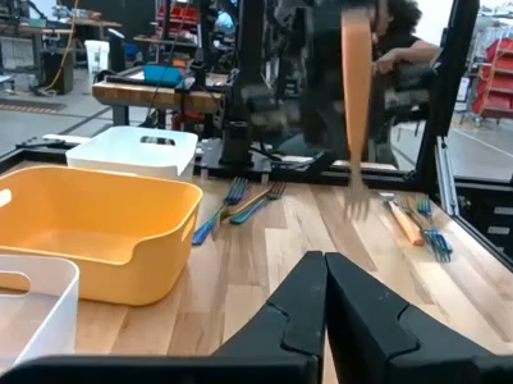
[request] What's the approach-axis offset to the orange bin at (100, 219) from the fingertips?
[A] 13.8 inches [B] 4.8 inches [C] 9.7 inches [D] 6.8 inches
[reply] [A]
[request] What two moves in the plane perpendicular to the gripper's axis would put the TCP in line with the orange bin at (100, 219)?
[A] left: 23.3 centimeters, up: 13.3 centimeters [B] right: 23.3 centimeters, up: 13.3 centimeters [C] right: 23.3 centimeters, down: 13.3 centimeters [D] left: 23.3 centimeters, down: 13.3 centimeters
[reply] [D]
